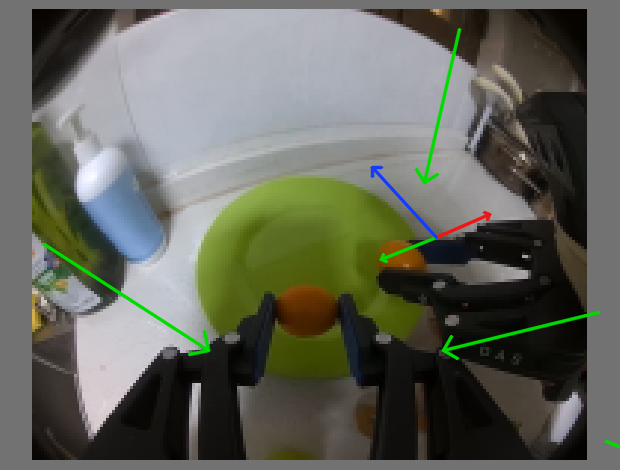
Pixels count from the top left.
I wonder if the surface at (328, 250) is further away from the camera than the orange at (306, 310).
yes

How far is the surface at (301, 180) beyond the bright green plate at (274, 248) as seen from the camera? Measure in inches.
approx. 1.6 inches

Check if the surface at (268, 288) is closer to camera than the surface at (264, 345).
no

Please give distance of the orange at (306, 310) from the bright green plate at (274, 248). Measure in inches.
approx. 4.5 inches

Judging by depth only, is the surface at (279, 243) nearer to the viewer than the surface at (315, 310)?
no

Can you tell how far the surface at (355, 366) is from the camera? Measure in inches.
approx. 2.8 inches

